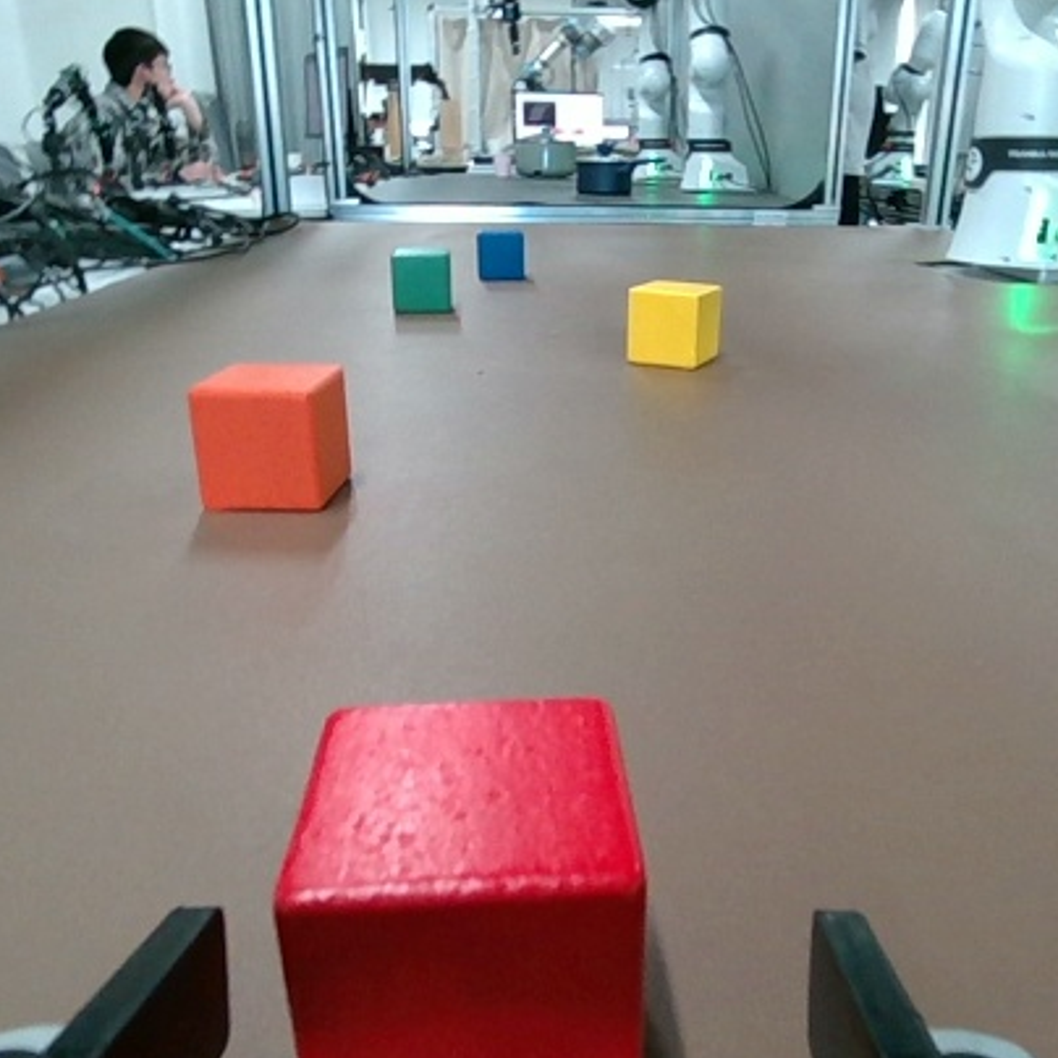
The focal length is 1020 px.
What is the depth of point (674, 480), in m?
0.447
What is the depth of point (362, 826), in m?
0.143
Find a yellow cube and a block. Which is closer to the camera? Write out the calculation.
Yellow cube: pixel (671, 315), depth ≈ 66.2 cm
Block: pixel (462, 878), depth ≈ 13.4 cm
Comparison: 13.4 < 66.2
Answer: block
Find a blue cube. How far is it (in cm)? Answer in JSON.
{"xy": [498, 244], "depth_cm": 108.2}
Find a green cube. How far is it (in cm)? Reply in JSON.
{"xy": [422, 271], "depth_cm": 87.3}
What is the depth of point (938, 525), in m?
0.402
